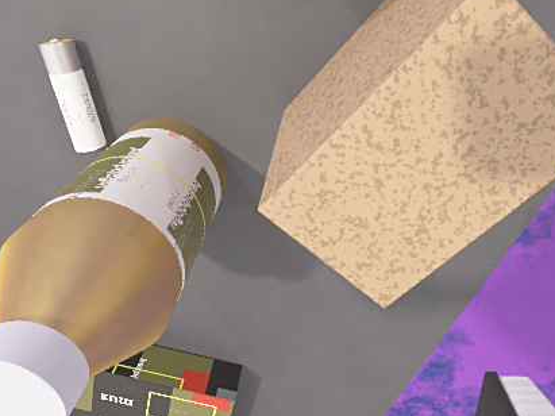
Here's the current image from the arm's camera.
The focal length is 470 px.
Q: Is it the bottle located at (91, 280) or the battery located at (73, 93) that's closer to the camera?
A: the bottle
Q: Looking at this photo, what's the depth of the box located at (428, 131)? Use inches.
A: 4.7 inches
Q: which of the spot at (365, 357) and the spot at (536, 224) does the camera see from farther away
A: the spot at (365, 357)
Q: Quick one: depth of the spot at (241, 64)? Use inches.
A: 8.3 inches
Q: Guess how far the spot at (409, 284) is from the lens. Use inches.
A: 5.6 inches
Q: From where this photo was taken, how far away is the spot at (293, 77)? Use inches.
A: 8.3 inches
